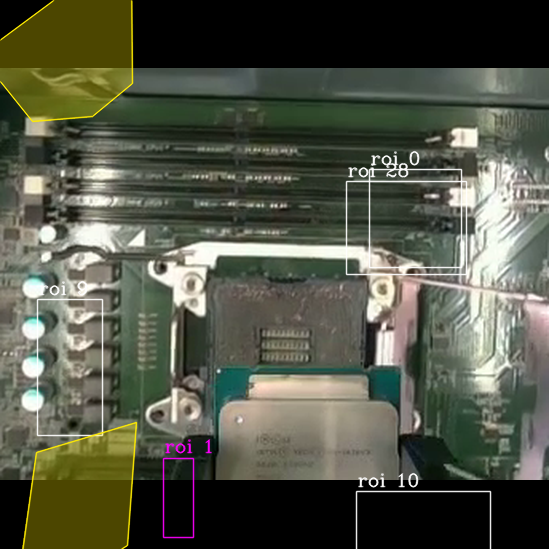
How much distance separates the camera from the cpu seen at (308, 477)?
About 15.6 centimetres
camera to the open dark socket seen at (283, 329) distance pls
About 23.7 centimetres
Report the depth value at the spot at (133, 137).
About 23.0 centimetres
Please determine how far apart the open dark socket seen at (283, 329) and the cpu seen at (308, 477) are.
About 8.7 centimetres
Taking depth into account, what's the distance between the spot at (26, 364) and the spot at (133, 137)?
About 9.1 centimetres
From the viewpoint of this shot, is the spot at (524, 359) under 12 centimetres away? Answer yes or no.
No
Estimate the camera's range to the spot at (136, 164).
About 23.1 centimetres
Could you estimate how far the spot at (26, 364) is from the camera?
About 23.1 centimetres
